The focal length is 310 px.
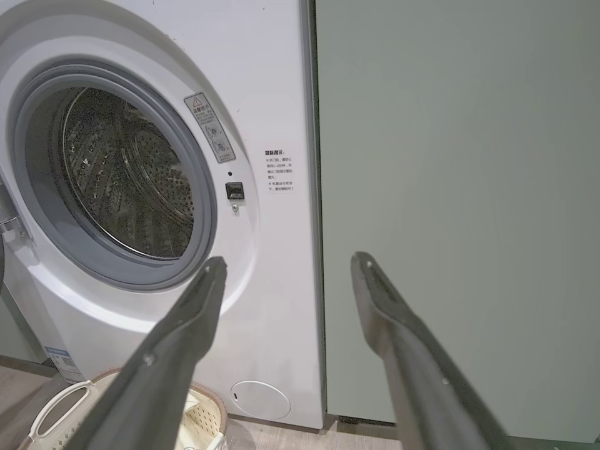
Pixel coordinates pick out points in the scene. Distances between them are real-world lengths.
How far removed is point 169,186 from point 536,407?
2.210 feet

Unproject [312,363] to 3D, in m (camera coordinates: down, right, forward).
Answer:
(0.216, 0.019, 0.478)

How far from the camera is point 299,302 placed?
426mm

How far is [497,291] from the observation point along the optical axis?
369mm

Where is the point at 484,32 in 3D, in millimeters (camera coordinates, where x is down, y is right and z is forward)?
(-164, 158, 259)

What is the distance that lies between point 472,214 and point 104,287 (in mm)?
575

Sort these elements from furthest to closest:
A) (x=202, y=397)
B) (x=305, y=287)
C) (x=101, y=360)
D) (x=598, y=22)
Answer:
(x=101, y=360) > (x=202, y=397) > (x=305, y=287) > (x=598, y=22)

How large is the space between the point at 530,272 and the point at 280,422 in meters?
0.514

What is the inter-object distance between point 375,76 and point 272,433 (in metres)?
0.630

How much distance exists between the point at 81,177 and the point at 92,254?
0.453 ft

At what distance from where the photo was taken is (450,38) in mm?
265

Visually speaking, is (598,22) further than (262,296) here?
No

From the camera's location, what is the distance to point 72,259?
0.502 m

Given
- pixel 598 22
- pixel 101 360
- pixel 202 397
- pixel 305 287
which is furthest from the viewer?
pixel 101 360

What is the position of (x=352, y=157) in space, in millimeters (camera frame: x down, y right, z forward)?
(-72, 55, 324)

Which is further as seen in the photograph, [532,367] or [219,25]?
[532,367]

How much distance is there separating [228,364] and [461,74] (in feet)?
1.697

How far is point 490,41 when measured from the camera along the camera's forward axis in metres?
0.261

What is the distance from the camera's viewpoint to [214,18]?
0.286m

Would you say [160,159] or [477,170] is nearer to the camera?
[477,170]

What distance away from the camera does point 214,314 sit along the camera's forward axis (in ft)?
0.284

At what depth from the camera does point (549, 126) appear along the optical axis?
0.283m

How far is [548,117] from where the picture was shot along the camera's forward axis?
0.919 ft
